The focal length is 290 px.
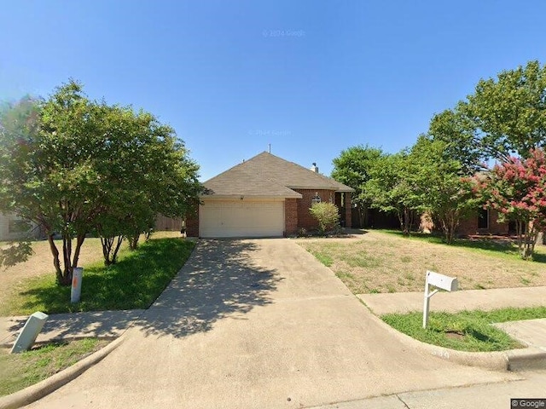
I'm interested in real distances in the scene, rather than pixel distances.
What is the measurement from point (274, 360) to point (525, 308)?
5702mm

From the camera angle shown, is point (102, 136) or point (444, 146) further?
point (444, 146)

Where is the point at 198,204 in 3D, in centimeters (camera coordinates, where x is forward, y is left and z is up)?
(1565, 397, -2)

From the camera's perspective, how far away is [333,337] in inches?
188

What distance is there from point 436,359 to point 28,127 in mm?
8393

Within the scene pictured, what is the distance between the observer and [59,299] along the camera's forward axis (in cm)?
654

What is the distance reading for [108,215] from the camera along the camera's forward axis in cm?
753

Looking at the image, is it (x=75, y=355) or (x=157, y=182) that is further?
(x=157, y=182)

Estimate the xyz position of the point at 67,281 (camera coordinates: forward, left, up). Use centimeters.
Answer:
(768, 536, -202)

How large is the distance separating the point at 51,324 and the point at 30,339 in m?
0.96

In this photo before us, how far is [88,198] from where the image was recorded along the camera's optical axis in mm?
6438

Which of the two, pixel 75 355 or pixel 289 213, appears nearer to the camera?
pixel 75 355

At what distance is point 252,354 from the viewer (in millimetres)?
4270

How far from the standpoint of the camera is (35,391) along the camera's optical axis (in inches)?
132

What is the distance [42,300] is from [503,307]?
1004 centimetres

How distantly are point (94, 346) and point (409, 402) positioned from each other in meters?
4.37

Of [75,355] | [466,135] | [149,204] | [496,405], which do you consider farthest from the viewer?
[466,135]

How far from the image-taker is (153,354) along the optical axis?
167 inches

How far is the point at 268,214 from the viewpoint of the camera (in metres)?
16.6

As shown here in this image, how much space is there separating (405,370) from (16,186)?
7532mm

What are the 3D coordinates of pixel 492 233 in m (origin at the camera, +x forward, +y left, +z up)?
(21.86, -16.34, -2.13)

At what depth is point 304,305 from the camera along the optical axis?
622 cm

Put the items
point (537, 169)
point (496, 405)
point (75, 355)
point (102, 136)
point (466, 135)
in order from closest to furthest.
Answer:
point (496, 405) < point (75, 355) < point (102, 136) < point (537, 169) < point (466, 135)
